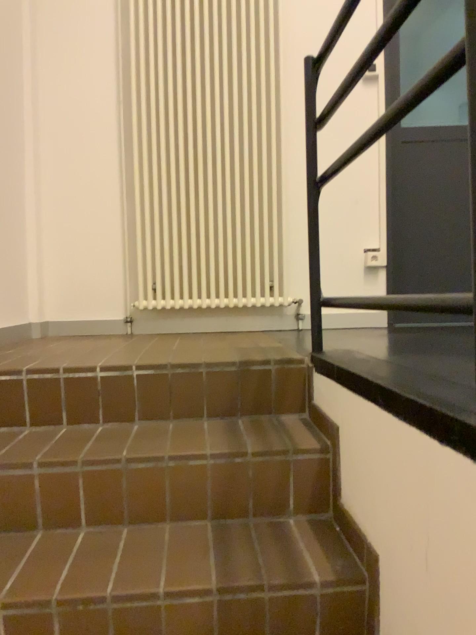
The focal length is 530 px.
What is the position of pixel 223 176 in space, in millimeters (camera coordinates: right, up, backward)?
(-70, 679, -2660)

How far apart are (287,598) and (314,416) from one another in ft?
1.89

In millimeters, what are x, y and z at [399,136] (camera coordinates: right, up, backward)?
(861, 923, -2793)

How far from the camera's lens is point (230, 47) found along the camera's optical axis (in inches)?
103

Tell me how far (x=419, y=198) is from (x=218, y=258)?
1108mm

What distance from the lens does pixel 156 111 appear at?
2664mm

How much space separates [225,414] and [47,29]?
2300mm

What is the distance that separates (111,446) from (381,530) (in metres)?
0.70

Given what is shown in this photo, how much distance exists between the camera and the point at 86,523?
1306mm

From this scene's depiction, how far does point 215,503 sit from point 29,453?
1.60ft

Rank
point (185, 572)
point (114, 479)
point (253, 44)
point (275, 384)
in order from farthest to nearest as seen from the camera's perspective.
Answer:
point (253, 44), point (275, 384), point (114, 479), point (185, 572)

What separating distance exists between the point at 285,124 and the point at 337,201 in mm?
467

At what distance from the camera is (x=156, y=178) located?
2676 millimetres

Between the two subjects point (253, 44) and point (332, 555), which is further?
point (253, 44)

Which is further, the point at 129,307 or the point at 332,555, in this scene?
the point at 129,307

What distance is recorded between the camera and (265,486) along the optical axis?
1.35 meters

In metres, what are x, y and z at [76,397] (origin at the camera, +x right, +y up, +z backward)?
(-0.48, -0.26, -1.57)

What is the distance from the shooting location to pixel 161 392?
1.59 m

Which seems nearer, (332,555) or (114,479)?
(332,555)

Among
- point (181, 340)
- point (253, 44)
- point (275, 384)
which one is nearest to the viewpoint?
point (275, 384)

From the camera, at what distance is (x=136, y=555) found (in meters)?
1.17

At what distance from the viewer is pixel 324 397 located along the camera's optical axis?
1.50 meters

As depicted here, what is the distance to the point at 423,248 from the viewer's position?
9.11ft
